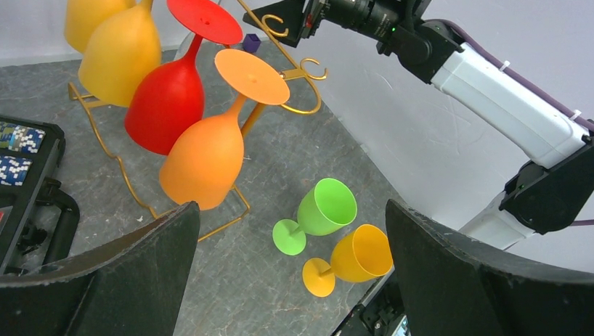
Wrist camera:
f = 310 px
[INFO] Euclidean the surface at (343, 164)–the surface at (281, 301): 40 cm
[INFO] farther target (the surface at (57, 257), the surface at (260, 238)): the surface at (260, 238)
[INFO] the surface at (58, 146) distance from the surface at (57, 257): 16 cm
